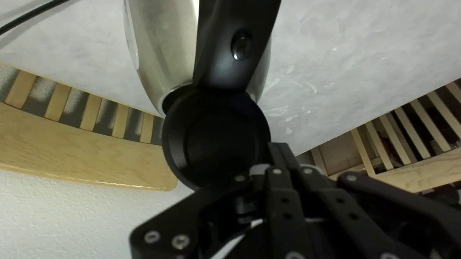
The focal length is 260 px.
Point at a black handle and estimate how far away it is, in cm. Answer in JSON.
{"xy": [236, 21], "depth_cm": 15.1}
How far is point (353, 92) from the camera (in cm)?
61.1
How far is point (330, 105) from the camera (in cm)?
64.8
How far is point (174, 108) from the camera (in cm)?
18.0
